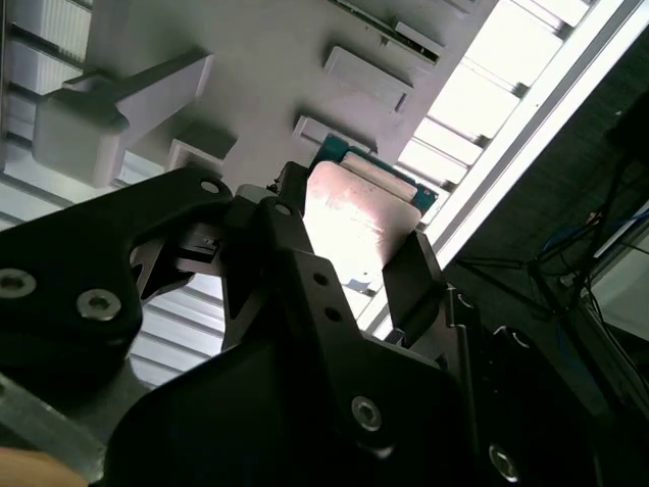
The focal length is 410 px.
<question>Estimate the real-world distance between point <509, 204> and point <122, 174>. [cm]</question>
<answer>116.1 cm.</answer>
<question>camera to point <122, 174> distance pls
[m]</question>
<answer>0.316 m.</answer>
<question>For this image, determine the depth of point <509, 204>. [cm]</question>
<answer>122.3 cm.</answer>
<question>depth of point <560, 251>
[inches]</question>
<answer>45.2 in.</answer>
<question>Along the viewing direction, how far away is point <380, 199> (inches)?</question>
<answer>5.6 in.</answer>
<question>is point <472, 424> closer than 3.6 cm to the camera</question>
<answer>No.</answer>
